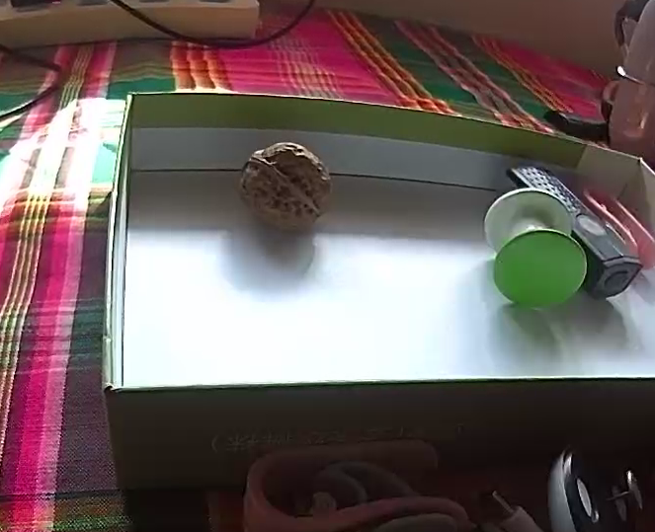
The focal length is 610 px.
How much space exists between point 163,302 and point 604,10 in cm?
58.8

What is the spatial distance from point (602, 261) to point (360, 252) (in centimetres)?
9.1

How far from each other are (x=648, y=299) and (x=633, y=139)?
0.17m

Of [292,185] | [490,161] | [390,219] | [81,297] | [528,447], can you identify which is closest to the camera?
[528,447]

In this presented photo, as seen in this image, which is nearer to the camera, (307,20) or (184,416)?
(184,416)

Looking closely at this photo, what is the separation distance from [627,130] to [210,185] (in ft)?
0.94

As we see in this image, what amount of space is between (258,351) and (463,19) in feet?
1.62

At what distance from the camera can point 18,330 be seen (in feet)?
0.53

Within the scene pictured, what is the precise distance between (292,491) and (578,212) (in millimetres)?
173

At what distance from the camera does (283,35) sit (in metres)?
0.43

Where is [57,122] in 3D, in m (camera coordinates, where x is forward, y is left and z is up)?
(0.269, 0.126, 0.076)

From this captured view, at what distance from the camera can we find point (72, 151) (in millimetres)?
247

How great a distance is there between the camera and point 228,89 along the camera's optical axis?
31.7 cm

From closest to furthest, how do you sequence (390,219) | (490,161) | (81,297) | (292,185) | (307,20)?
(81,297)
(292,185)
(390,219)
(490,161)
(307,20)

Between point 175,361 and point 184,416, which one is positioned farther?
point 175,361

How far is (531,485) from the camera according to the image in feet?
0.50

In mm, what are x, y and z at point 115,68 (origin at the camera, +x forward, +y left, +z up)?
(333, 121, 123)

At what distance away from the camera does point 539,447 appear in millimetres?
152

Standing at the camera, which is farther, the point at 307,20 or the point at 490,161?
the point at 307,20

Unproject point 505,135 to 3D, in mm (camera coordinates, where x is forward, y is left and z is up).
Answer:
(261, -77, 61)

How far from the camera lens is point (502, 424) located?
140 millimetres

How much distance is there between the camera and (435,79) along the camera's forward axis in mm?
412

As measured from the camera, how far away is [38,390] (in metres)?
0.15
